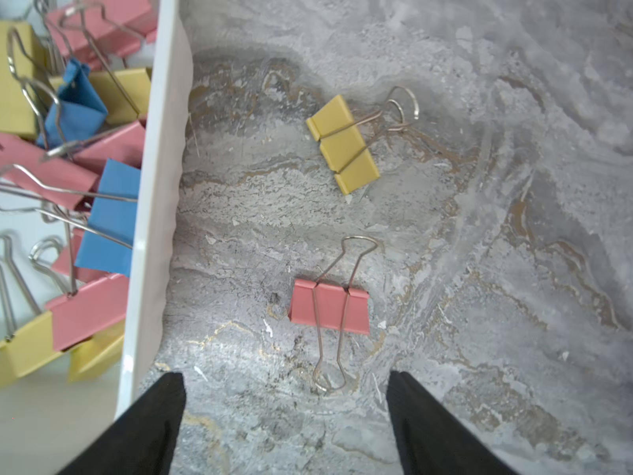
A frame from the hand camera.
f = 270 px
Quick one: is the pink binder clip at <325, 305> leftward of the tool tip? no
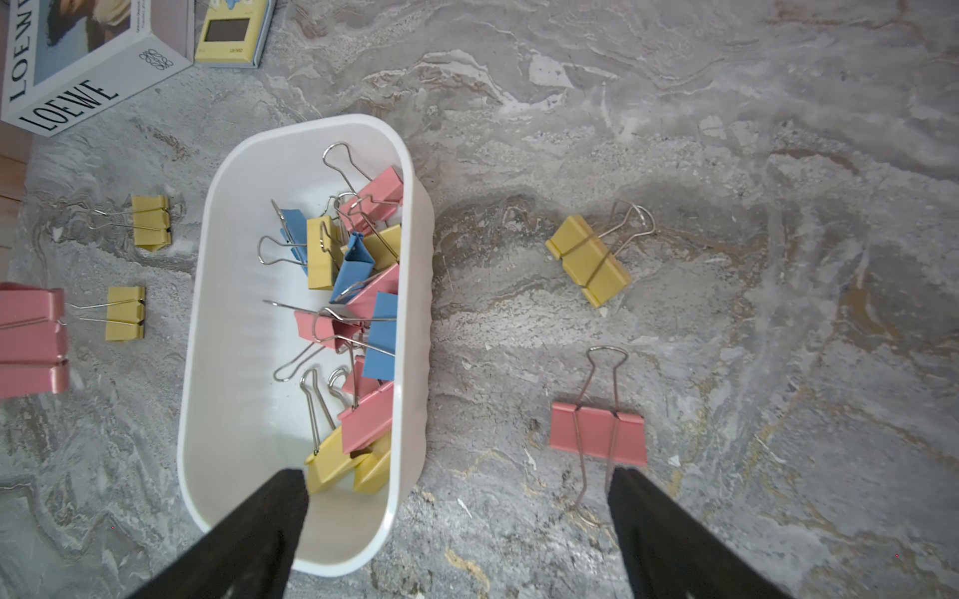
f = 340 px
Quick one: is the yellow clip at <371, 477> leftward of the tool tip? yes
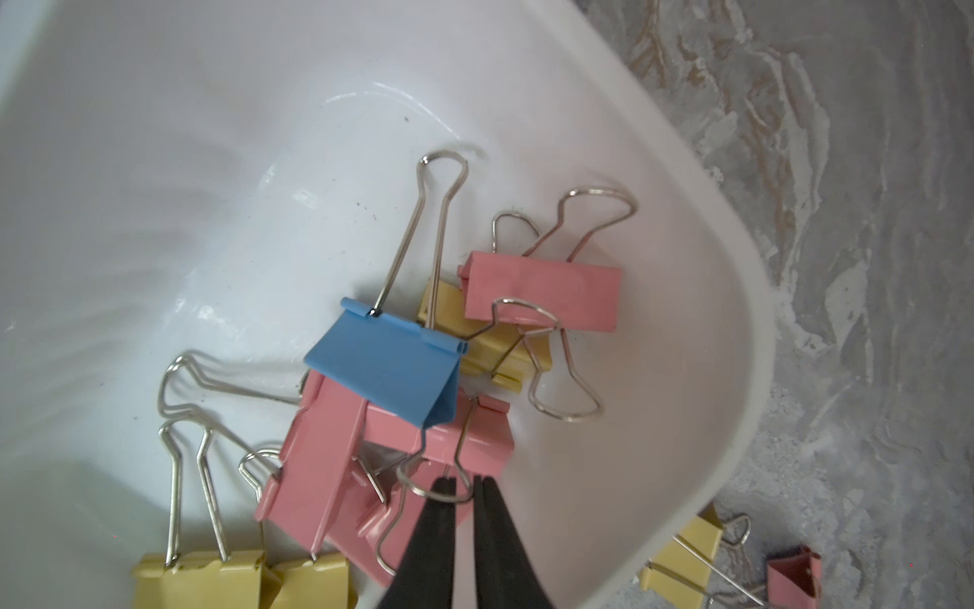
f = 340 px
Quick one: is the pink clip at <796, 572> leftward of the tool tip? no
